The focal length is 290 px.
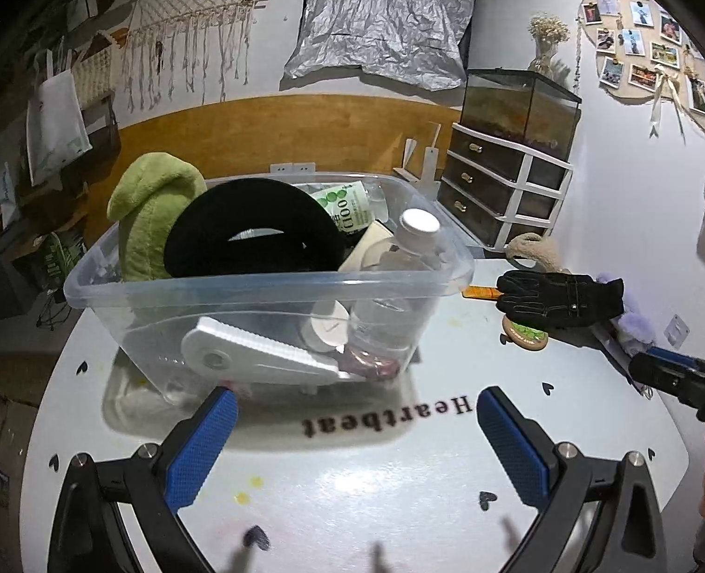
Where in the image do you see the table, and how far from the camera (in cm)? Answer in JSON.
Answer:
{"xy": [357, 478], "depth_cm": 25.4}

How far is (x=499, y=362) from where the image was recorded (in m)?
0.389

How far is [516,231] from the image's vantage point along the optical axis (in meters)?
0.638

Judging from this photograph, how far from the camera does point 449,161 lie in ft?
2.569

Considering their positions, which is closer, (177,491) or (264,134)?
(177,491)

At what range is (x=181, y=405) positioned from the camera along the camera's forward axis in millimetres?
299

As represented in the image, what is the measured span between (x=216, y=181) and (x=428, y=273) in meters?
0.326

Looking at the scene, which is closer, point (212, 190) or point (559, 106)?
point (212, 190)

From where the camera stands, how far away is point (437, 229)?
0.657 ft

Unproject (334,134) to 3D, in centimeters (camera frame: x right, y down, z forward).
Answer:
(-6.5, -54.9, 93.2)

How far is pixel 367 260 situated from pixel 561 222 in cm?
67.7

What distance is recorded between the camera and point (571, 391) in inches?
13.35

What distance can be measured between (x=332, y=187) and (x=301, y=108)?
703mm

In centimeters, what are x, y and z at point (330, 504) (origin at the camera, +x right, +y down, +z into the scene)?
(-2.3, 21.9, 22.8)

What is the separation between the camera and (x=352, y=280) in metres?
0.185

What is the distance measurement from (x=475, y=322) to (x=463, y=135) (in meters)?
0.558

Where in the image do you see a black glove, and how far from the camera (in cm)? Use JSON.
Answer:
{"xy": [560, 294], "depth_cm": 43.6}

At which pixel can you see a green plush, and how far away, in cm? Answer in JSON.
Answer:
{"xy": [148, 212], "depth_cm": 20.4}

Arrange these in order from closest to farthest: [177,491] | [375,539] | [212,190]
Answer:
[177,491] < [212,190] < [375,539]

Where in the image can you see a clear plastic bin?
(264, 291)

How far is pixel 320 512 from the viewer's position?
0.220m
